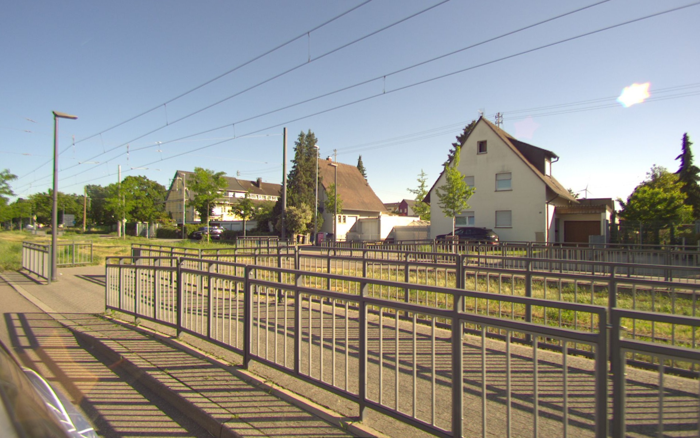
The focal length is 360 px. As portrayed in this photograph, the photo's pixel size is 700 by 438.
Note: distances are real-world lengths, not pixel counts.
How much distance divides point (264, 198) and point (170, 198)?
17935mm

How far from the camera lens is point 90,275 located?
11340 millimetres

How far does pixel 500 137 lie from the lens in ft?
88.1

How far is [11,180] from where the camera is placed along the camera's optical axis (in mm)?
28756

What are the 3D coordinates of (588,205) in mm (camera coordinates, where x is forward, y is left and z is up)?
(31674, -21230, 1060)

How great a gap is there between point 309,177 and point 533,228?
21581 mm

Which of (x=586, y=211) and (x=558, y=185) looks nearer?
(x=586, y=211)

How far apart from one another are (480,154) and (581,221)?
358 inches

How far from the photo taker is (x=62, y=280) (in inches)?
408

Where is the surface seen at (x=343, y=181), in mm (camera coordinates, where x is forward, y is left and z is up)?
(42799, 122, 4089)

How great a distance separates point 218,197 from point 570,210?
25.3 metres

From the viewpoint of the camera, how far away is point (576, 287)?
345 inches

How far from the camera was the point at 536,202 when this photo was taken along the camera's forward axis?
82.8 ft

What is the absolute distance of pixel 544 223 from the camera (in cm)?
2481

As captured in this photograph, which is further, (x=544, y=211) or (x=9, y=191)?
(x=9, y=191)

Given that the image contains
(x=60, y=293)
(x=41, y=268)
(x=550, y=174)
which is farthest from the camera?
(x=550, y=174)

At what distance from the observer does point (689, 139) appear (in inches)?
2001

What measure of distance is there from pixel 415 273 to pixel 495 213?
1773 centimetres

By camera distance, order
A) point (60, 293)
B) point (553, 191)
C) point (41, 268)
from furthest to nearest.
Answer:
1. point (553, 191)
2. point (41, 268)
3. point (60, 293)

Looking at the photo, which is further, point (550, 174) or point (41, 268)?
point (550, 174)

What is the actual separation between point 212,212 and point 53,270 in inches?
1200

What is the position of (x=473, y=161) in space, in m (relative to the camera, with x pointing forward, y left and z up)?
(28.21, -9.95, 4.26)

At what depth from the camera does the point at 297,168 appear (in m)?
36.2
